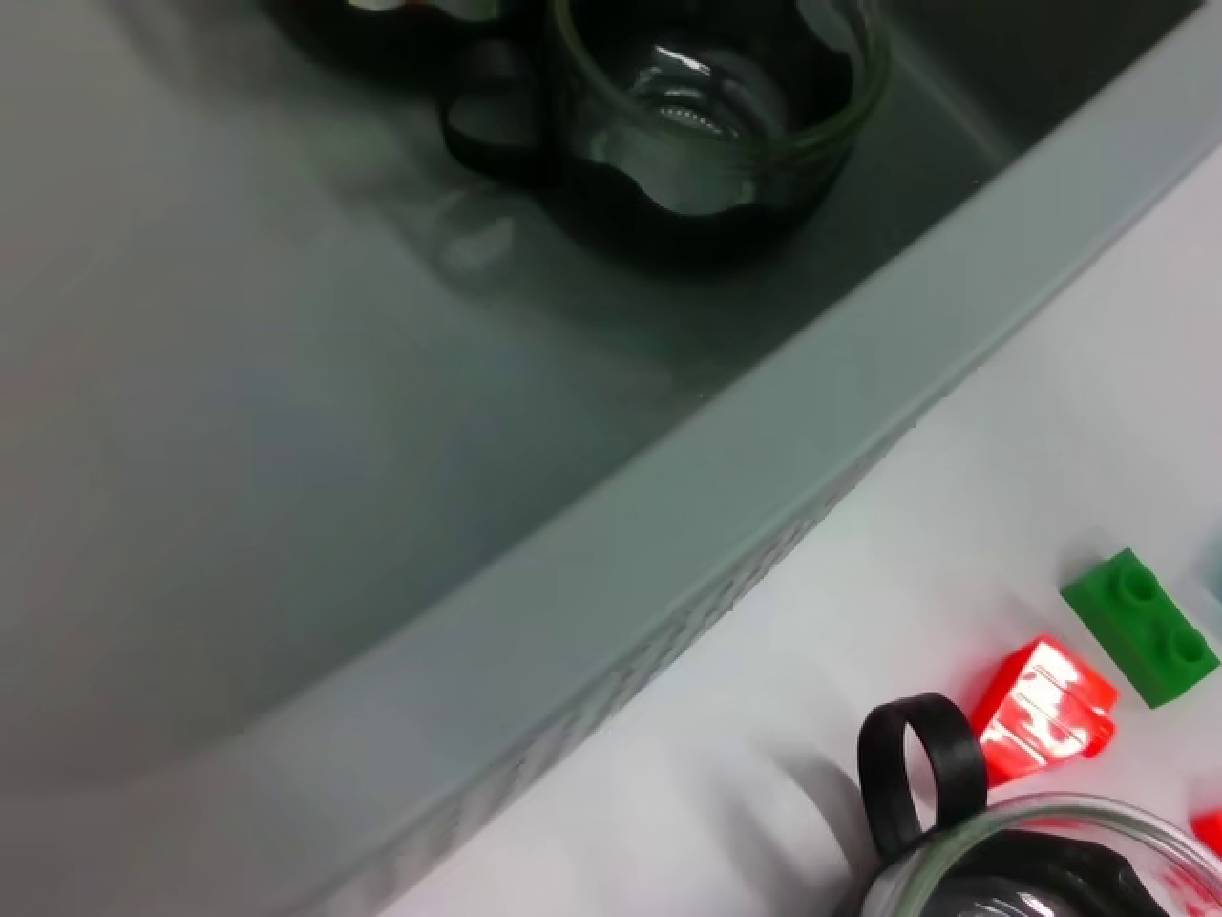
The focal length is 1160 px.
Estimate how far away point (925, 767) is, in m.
0.236
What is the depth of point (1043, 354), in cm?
29.0
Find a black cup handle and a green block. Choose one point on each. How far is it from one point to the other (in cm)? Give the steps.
Black cup handle: at (940, 725), depth ≈ 20.5 cm
Green block: at (1117, 600), depth ≈ 25.4 cm
Offset across the image ≈ 5.5 cm
Depth offset = 25.4 - 20.5 = 4.9 cm
Straight-line distance = √(offset across the image² + depth offset²) = √(5.5² + 4.9²) = 7.4 cm
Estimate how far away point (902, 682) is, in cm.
24.6
